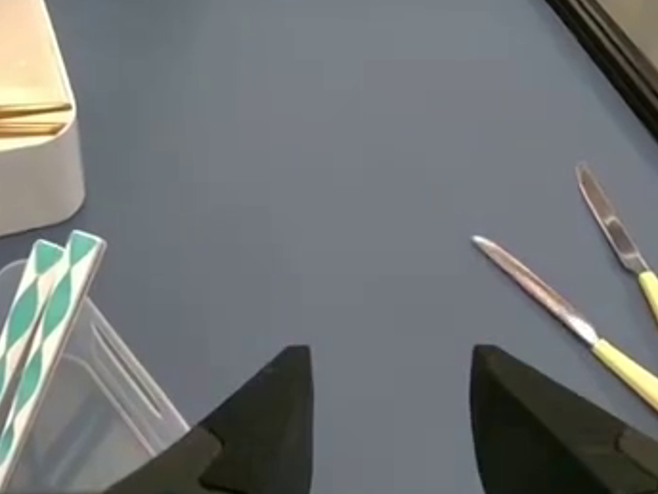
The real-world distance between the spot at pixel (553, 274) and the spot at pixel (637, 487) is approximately 0.402m.
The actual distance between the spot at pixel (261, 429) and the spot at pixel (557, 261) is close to 0.415m.
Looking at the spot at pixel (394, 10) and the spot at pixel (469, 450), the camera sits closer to the spot at pixel (469, 450).
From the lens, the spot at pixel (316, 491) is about 0.331m away.
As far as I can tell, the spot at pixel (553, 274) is 0.441m from the camera.
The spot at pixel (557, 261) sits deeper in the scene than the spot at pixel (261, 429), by 0.377m.
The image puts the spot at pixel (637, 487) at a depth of 0.061m.
